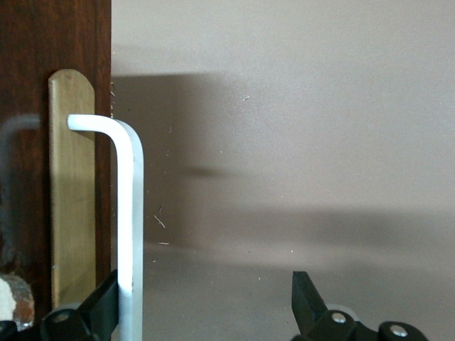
Figure out whether the white U-shaped handle at (126, 142) lies left or right of the hand.
left

How far does the white U-shaped handle at (126, 142) lie from the point of view of this shot in inches?
4.8 inches

